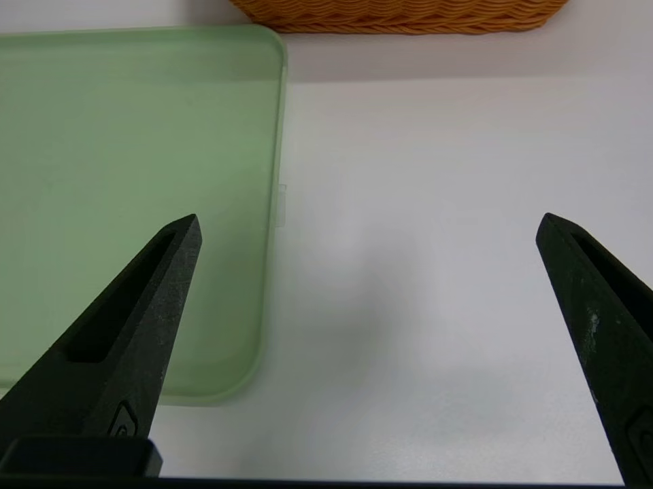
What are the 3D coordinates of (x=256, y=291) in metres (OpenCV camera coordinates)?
(-0.043, 0.029, 0.273)

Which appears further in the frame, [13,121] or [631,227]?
[13,121]

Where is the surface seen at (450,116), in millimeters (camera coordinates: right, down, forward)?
(87, -89, 307)

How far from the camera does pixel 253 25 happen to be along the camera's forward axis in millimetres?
333

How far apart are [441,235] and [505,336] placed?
71 millimetres

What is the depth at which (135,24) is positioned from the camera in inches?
14.19

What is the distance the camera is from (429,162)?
0.969 feet

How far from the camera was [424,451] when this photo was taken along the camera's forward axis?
23.6 centimetres

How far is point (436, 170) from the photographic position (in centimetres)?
29.3

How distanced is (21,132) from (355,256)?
0.269 metres

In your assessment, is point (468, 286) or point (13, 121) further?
point (13, 121)

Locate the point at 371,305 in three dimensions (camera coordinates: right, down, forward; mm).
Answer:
(27, 37, 266)

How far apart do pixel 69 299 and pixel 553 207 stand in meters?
0.314

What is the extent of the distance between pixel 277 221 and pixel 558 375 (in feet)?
0.621

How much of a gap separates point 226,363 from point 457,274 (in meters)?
0.148

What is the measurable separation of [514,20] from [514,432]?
0.902 ft

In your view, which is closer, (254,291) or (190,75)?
(254,291)

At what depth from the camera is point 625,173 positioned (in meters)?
0.281

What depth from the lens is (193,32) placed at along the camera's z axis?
1.117ft

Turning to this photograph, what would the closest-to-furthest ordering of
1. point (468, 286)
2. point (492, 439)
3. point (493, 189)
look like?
point (492, 439) < point (468, 286) < point (493, 189)

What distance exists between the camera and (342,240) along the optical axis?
282mm

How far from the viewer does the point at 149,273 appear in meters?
0.096

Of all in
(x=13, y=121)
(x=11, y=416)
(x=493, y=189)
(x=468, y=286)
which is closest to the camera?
(x=11, y=416)
